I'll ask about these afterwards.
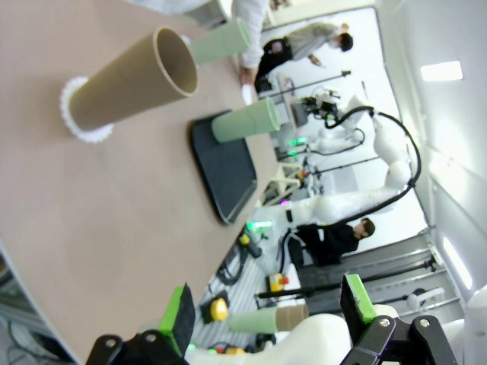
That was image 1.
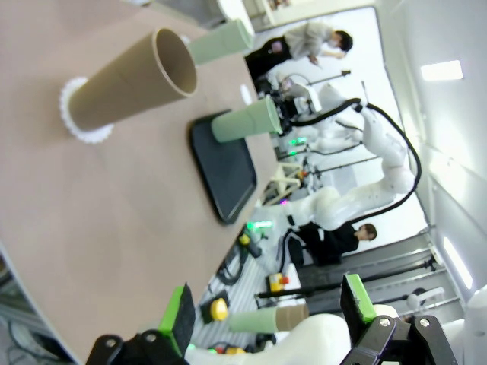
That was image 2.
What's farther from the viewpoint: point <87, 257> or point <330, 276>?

point <330, 276>

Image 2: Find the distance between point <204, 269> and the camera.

21.0 inches

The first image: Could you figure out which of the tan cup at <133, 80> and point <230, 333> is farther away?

point <230, 333>

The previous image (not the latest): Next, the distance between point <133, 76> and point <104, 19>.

10.0 inches

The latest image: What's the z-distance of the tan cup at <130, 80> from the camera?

10.0 inches

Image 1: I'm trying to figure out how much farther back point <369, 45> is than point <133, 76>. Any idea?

112.7 inches

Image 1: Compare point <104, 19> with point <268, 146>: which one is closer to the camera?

point <104, 19>

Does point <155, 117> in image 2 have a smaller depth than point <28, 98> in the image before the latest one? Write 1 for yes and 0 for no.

0

